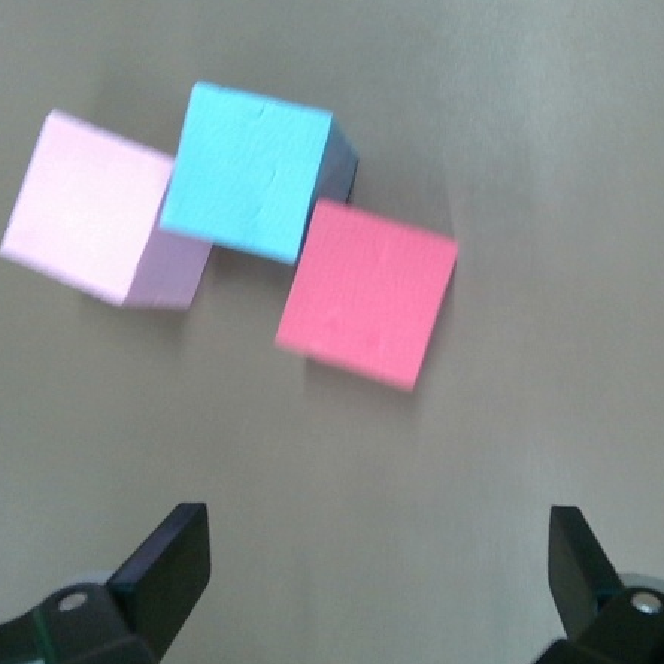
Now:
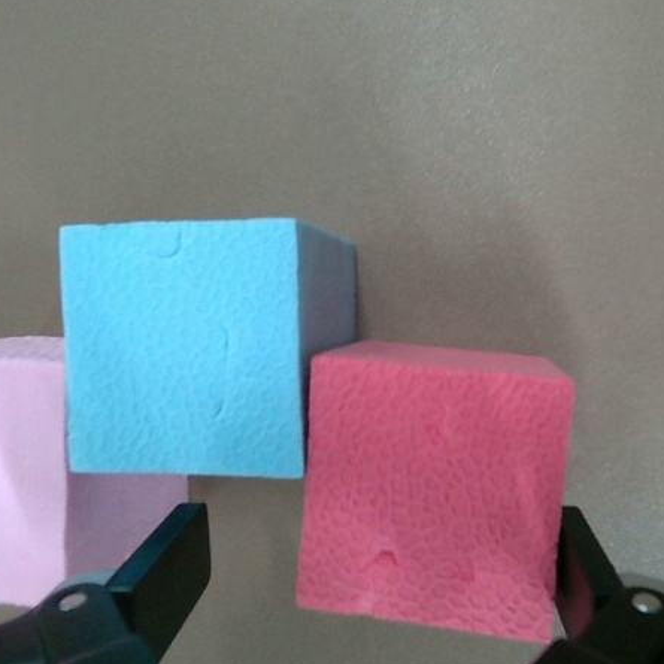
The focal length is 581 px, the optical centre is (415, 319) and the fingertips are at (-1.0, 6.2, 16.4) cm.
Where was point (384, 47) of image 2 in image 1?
[410, 36]
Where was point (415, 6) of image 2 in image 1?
[437, 17]
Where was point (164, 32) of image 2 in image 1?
out of view
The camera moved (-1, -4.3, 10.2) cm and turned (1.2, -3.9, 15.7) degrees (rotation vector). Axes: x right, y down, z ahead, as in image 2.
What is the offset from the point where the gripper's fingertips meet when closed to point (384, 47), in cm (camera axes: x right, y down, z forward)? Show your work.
Match in image 1: (410, 36)
Lens distortion: small, but the point shifts too little to triangulate reliably
Depth by eye ~ 18.5 cm
Right of the camera = (x - centre x) * depth / focal length = (384 - 415) * 18.5 / 581 = -1.0 cm
Down from the camera = (y - centre y) * depth / focal length = (47 - 319) * 18.5 / 581 = -8.7 cm
From the fingertips = (right, down, depth) - fingertips = (-1.0, -8.7, 18.5) - (-1.0, 6.2, 16.4) = (0.0, -14.9, 2.1) cm
Would the fingertips close on that exact spot? no
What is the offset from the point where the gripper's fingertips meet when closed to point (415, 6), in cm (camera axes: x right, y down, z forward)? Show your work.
Match in image 1: (437, 17)
Lens distortion: small, but the point shifts too little to triangulate reliably
Depth by eye ~ 18.3 cm
Right of the camera = (x - centre x) * depth / focal length = (415 - 415) * 18.3 / 581 = 0.0 cm
Down from the camera = (y - centre y) * depth / focal length = (6 - 319) * 18.3 / 581 = -9.9 cm
From the fingertips = (right, down, depth) - fingertips = (0.0, -9.9, 18.3) - (-1.0, 6.2, 16.4) = (1.0, -16.1, 1.9) cm
Would the fingertips close on that exact spot? no
